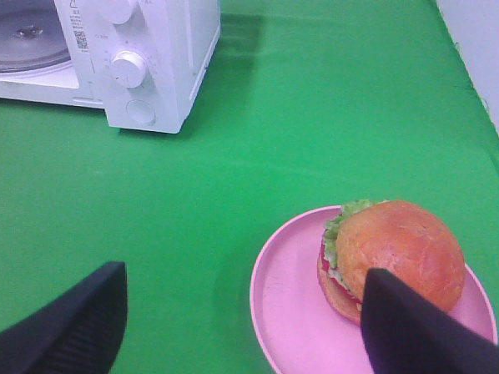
<question>Distance from the jaw tips to the burger located at (392, 257) along the approach axis?</question>
<answer>About 16.4 cm.</answer>
<question>Please estimate the fingertips' distance from the pink plate located at (291, 314).</question>
<answer>My estimate: 26.3 cm.</answer>
<question>You're trying to reach the burger located at (392, 257). Move left or right?</question>
<answer>right</answer>
